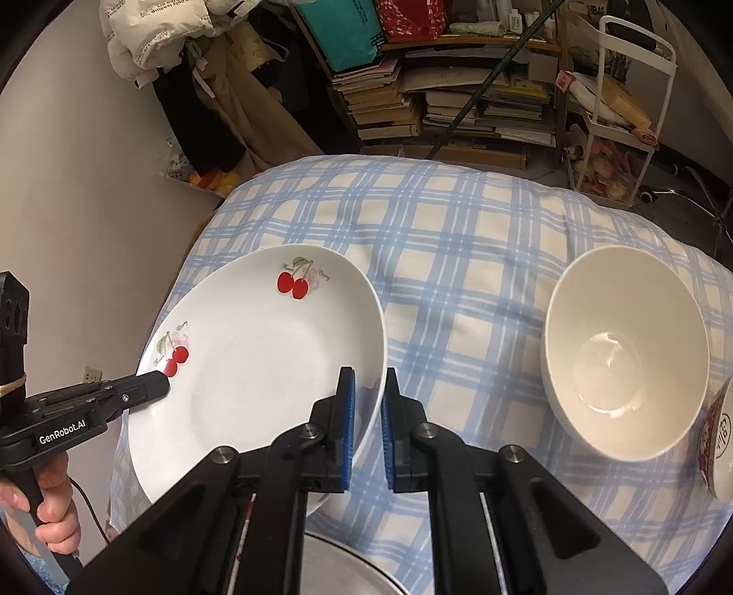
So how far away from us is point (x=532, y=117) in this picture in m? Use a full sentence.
The camera is separated from point (x=532, y=117) by 0.588 metres.
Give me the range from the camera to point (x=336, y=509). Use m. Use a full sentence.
From where the picture was taken, point (x=336, y=509) is about 0.173 metres away.
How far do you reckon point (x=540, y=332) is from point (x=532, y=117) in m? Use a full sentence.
The segment joining point (x=540, y=332) and point (x=532, y=117) has a length of 0.790 metres.
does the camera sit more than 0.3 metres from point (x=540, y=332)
no
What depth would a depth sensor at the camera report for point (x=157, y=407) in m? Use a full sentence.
Point (x=157, y=407) appears at a camera distance of 0.149 metres.
